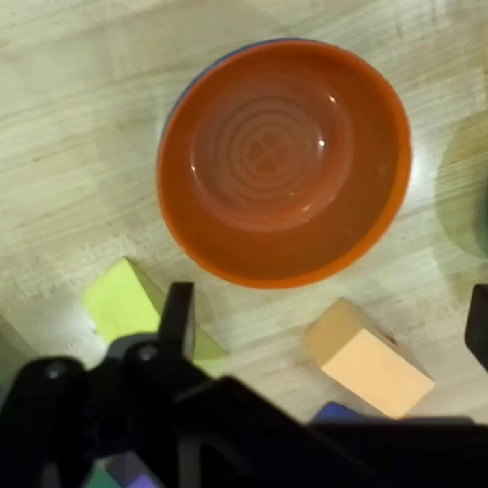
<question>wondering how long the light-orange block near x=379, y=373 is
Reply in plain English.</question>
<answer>Around 83 mm long.</answer>
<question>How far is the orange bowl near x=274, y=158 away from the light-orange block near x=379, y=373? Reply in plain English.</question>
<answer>It's about 148 mm.</answer>
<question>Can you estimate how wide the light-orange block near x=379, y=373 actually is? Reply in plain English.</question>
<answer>I'd estimate 41 mm.</answer>
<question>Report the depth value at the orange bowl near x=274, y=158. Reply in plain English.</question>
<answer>It's about 277 mm away.</answer>
